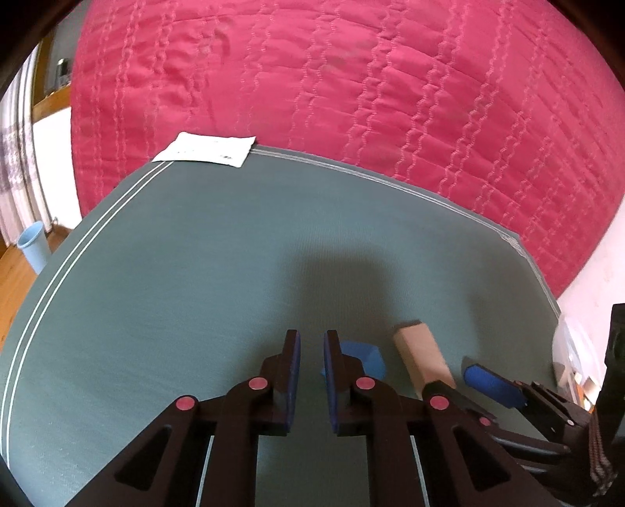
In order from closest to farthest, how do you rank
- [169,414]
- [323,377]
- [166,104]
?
[169,414] < [323,377] < [166,104]

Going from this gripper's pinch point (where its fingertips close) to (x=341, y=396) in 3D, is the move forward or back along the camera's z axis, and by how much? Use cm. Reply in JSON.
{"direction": "back", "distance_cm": 5.8}

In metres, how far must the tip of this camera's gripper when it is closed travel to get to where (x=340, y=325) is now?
0.047

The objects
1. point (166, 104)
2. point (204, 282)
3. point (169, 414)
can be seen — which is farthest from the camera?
point (166, 104)

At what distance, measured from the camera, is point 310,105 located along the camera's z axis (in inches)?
12.87

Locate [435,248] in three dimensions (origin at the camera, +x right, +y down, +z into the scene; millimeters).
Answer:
(155, -32, 279)

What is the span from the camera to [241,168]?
298mm

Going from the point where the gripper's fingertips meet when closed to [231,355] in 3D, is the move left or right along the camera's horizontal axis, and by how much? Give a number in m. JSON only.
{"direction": "left", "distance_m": 0.052}

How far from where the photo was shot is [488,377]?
0.136 m

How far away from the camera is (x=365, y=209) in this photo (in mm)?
295

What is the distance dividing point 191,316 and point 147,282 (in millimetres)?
50

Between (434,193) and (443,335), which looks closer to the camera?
(443,335)

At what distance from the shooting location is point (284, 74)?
0.289 meters

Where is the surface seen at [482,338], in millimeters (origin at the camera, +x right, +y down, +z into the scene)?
(170, 65, 194)

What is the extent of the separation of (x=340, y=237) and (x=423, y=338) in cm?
12.9

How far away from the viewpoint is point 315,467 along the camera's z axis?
0.102 metres

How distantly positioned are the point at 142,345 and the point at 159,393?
3.5 cm

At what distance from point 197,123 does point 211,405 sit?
1.498 ft

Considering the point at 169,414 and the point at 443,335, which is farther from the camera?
the point at 443,335

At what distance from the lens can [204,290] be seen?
0.165 meters

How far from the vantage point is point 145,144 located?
353mm

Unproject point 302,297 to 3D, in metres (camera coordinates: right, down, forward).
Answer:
(-0.008, 0.018, 0.182)

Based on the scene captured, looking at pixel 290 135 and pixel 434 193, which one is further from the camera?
pixel 434 193

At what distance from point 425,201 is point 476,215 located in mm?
161

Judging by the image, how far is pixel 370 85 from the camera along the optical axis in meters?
0.295

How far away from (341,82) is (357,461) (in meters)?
0.459

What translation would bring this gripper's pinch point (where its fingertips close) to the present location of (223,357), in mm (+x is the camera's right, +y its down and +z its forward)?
(-56, 17, 5)
